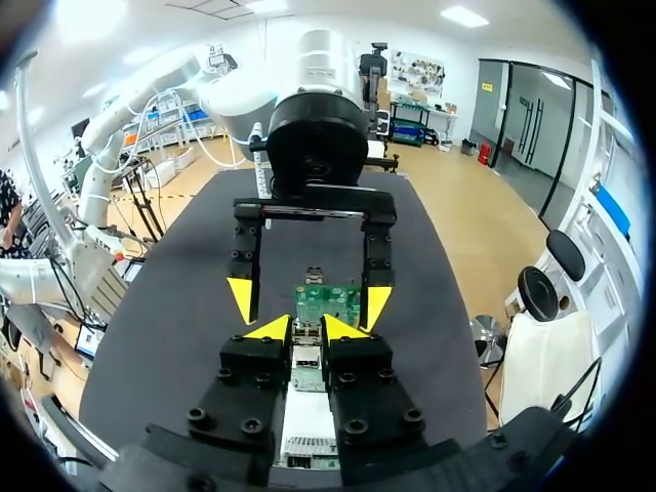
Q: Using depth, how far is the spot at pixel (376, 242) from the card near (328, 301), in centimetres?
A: About 7.4 centimetres
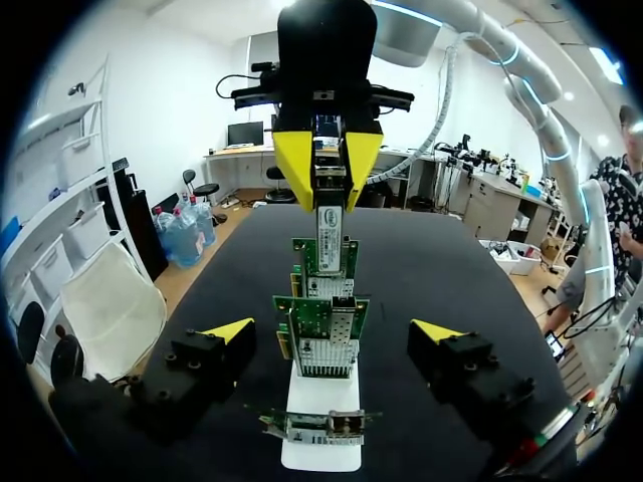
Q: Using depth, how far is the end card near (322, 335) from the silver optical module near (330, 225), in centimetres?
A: About 9.3 centimetres
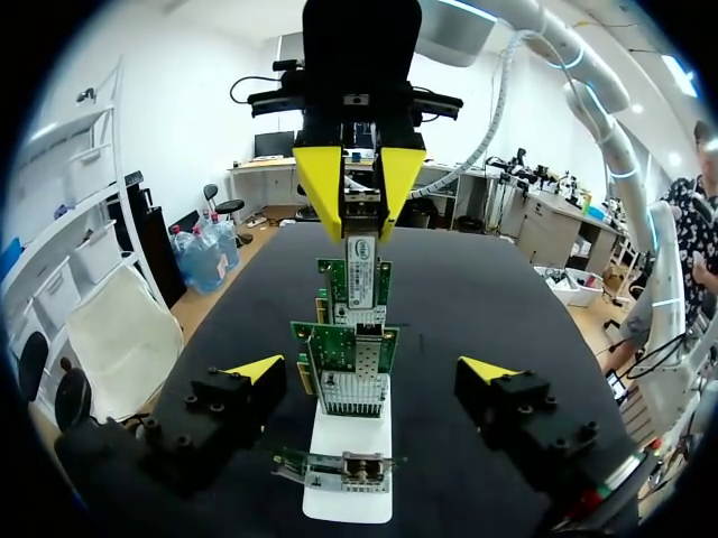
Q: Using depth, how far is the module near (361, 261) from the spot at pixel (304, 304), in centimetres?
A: About 27.5 centimetres
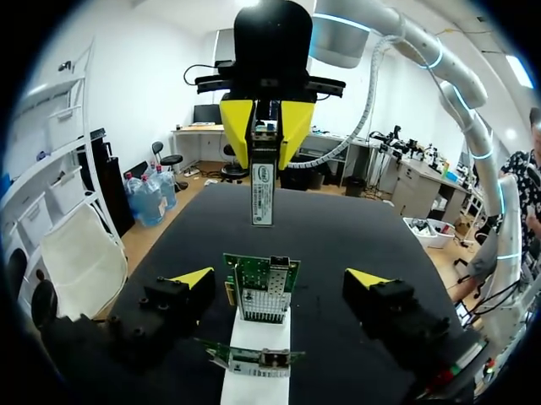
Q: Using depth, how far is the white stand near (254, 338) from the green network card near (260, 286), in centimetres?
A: About 10.1 centimetres
